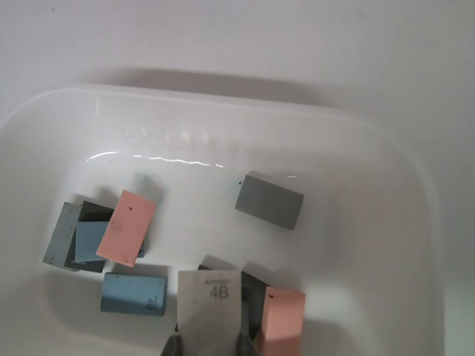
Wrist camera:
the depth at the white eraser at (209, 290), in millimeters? Looks like 96 millimeters.
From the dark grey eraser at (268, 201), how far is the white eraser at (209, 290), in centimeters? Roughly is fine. ~10 centimeters
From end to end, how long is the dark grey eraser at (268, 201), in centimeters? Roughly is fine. Roughly 5 centimeters.
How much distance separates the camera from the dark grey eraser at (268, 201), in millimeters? 182 millimeters from the camera.
